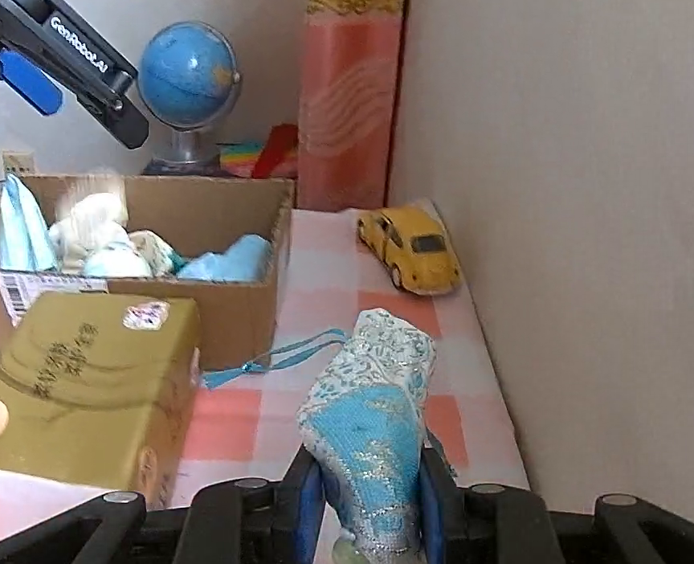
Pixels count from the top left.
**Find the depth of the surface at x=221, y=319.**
Roughly 32.5 cm.

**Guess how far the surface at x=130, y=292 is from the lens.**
It's about 31.8 cm away.

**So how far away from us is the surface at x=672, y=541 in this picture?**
About 7.2 cm.

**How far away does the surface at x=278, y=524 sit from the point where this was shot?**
I'd say 9.2 cm.

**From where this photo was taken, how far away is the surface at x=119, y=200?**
Approximately 41.5 cm.

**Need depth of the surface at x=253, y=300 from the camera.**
32.2 cm, roughly.

